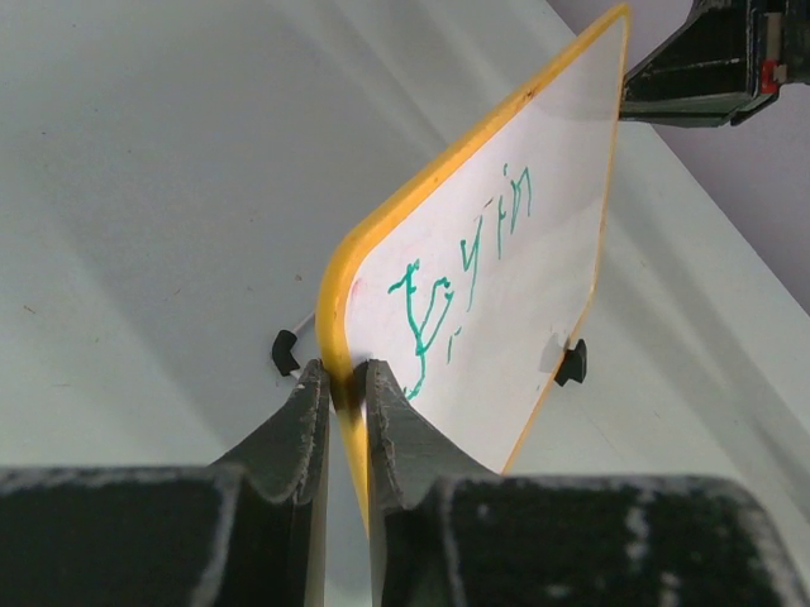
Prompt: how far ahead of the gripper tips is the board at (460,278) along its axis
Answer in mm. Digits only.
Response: 45

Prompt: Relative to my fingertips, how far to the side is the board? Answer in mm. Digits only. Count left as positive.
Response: -36

